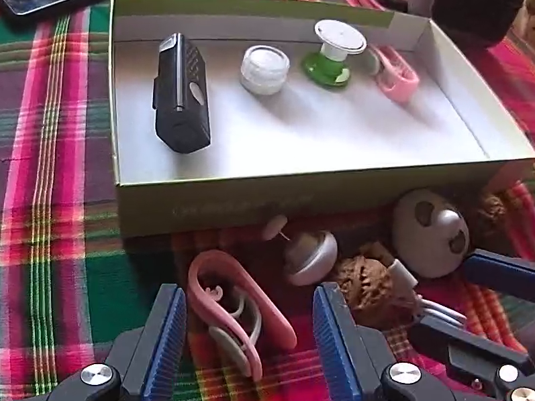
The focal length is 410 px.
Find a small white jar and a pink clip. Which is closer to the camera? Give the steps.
Small white jar: pixel (262, 69), depth ≈ 22.7 cm
Pink clip: pixel (241, 314), depth ≈ 15.7 cm
Comparison: 15.7 < 22.7
Closer: pink clip
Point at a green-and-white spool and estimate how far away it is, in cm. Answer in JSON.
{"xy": [331, 56], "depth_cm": 24.8}
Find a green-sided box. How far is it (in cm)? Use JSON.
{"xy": [315, 191], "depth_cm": 17.4}
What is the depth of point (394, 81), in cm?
25.8
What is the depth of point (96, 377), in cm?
7.6
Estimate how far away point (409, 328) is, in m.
0.153
